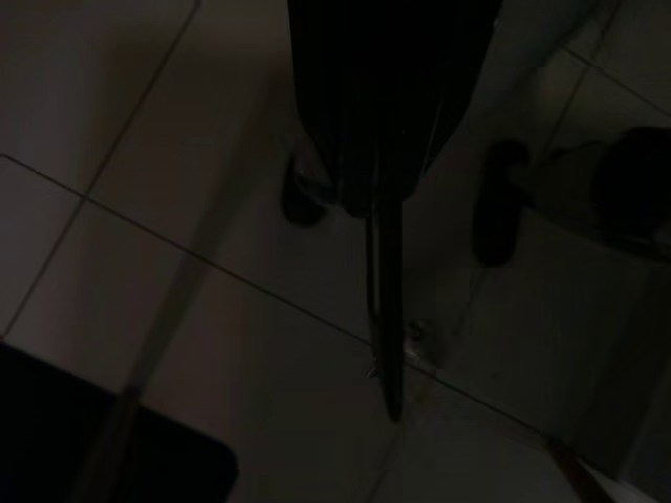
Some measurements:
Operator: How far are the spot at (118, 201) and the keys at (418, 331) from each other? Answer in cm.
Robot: Approximately 50.3 centimetres.
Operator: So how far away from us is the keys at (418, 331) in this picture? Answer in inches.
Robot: Approximately 26.1 inches.
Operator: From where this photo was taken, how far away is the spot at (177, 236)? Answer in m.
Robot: Approximately 0.628 metres.
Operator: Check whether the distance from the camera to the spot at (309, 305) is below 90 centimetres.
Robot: Yes.
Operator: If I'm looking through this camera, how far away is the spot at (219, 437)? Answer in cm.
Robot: Approximately 64.8 centimetres.
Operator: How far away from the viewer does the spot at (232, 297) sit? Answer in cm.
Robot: Approximately 63.8 centimetres.
